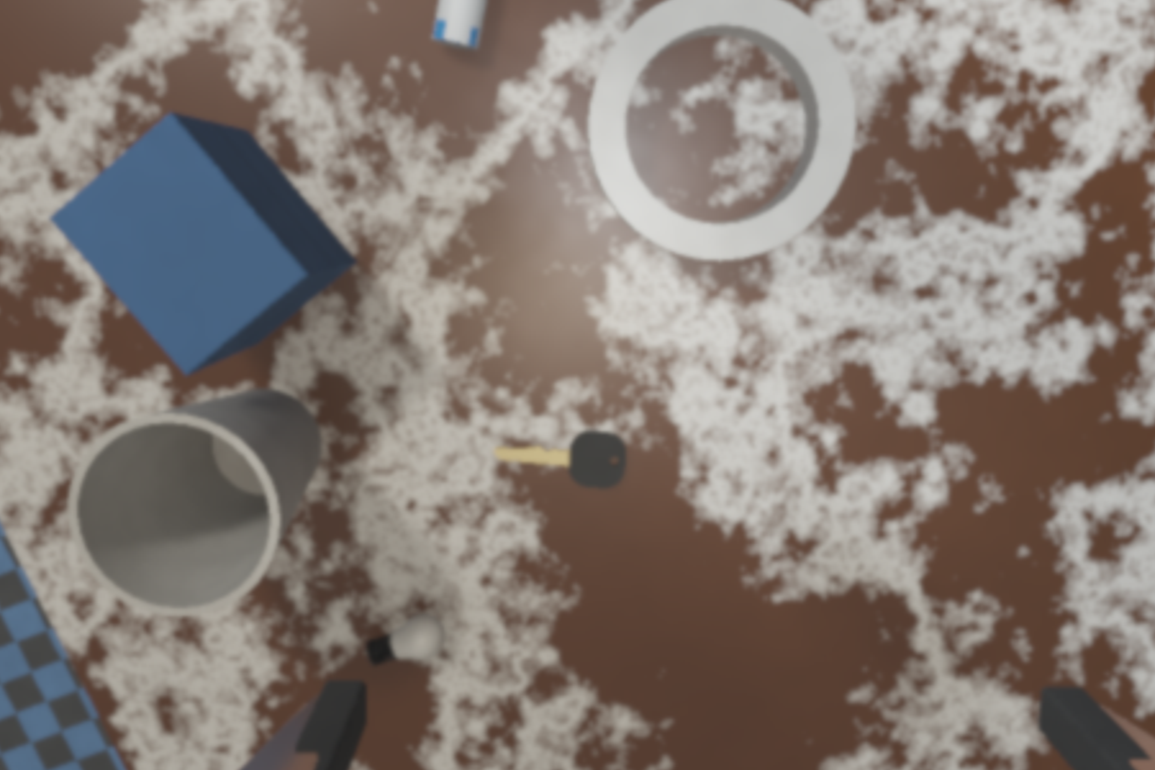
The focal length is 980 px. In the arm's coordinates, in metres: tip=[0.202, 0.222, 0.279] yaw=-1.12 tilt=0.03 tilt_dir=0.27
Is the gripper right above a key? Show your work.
Key: pixel (578, 458)
Spot straight below the gripper: (613, 376)
Gap right in the image ≈ -0.015 m
Gap up in the image ≈ -0.036 m
Image right, in the arm's axes = (cos(yaw), sin(yaw)) = (cos(-1.12), sin(-1.12)) = (0.436, -0.900)
Image up, in the arm's axes = (-sin(yaw), cos(yaw)) = (0.900, 0.436)
Move = gap right × image right + gap up × image up = -0.015 × (0.436, -0.900) + (-0.036) × (0.900, 0.436) = (-0.039, -0.002) m
Target = tip + move = (0.202, 0.222) + (-0.039, -0.002) = (0.163, 0.220) m
Length of the move = √((-0.039)² + (-0.002)²) = 0.039 m
Lined up (within 0.02 m)? 0.039 ≥ 0.02, so no
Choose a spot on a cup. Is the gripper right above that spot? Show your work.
Cup: pixel (193, 499)
Spot straight below the gripper: (613, 376)
Gap right in the image ≈ -0.170 m
Gap up in the image ≈ -0.046 m
Image right, in the arm's axes = (cos(yaw), sin(yaw)) = (cos(-1.12), sin(-1.12)) = (0.436, -0.900)
Image up, in the arm's axes = (-sin(yaw), cos(yaw)) = (0.900, 0.436)
Move = gap right × image right + gap up × image up = -0.170 × (0.436, -0.900) + (-0.046) × (0.900, 0.436) = (-0.116, 0.133) m
Target = tip + move = (0.202, 0.222) + (-0.116, 0.133) = (0.086, 0.355) m
Length of the move = √((-0.116)² + 0.133²) = 0.176 m
Lined up (within 0.02 m)? 0.176 ≥ 0.02, so no
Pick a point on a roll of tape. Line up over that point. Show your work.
Roll of tape: pixel (809, 80)
Spot straight below the gripper: (613, 376)
Gap right in the image ≈ 0.073 m
Gap up in the image ≈ 0.120 m
Image right, in the arm's axes = (cos(yaw), sin(yaw)) = (cos(-1.12), sin(-1.12)) = (0.436, -0.900)
Image up, in the arm's axes = (-sin(yaw), cos(yaw)) = (0.900, 0.436)
Move = gap right × image right + gap up × image up = 0.073 × (0.436, -0.900) + 0.120 × (0.900, 0.436) = (0.140, -0.013) m
Target = tip + move = (0.202, 0.222) + (0.140, -0.013) = (0.342, 0.209) m
Length of the move = √(0.140² + (-0.013)²) = 0.141 m
Lined up before moving (within 0.02 m)? 0.141 ≥ 0.02, so no
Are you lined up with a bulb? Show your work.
Bulb: pixel (409, 640)
Spot straight below the gripper: (613, 376)
Gap right in the image ≈ -0.087 m
Gap up in the image ≈ -0.112 m
Image right, in the arm's axes = (cos(yaw), sin(yaw)) = (cos(-1.12), sin(-1.12)) = (0.436, -0.900)
Image up, in the arm's axes = (-sin(yaw), cos(yaw)) = (0.900, 0.436)
Move = gap right × image right + gap up × image up = -0.087 × (0.436, -0.900) + (-0.112) × (0.900, 0.436) = (-0.139, 0.029) m
Target = tip + move = (0.202, 0.222) + (-0.139, 0.029) = (0.063, 0.251) m
Length of the move = √((-0.139)² + 0.029²) = 0.142 m
Lined up (within 0.02 m)? 0.142 ≥ 0.02, so no
